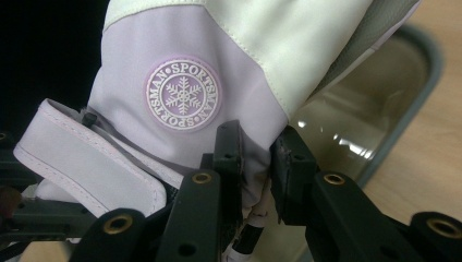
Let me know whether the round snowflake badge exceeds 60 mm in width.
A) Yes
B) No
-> B
